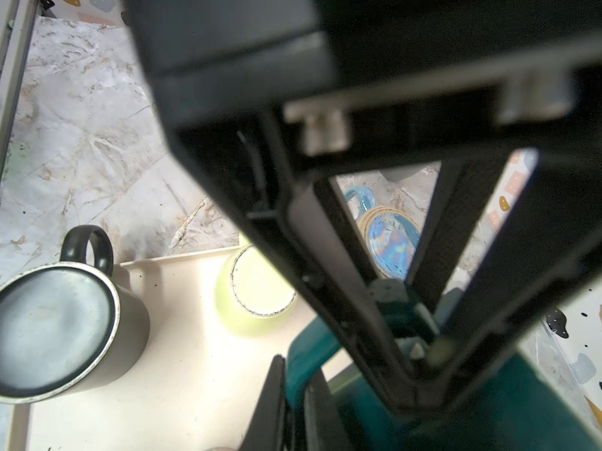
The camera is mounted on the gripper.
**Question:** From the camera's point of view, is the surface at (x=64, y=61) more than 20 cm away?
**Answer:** Yes

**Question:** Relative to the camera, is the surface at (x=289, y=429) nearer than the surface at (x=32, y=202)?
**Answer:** Yes

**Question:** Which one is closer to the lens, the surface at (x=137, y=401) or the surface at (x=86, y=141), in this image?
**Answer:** The surface at (x=137, y=401)

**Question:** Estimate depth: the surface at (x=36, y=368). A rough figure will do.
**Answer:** Roughly 15 cm

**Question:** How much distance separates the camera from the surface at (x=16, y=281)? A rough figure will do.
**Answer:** Roughly 16 cm

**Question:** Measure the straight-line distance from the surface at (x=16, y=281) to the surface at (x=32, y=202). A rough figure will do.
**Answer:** Roughly 16 cm

